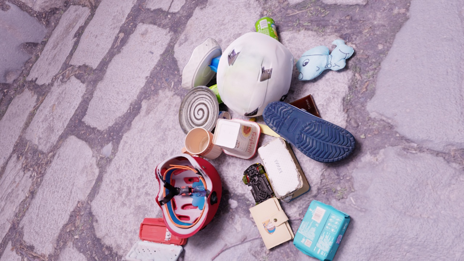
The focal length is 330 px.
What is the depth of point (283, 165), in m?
0.884
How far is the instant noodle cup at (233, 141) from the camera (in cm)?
98.5
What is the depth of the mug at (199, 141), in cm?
103.2
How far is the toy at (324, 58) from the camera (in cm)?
98.0
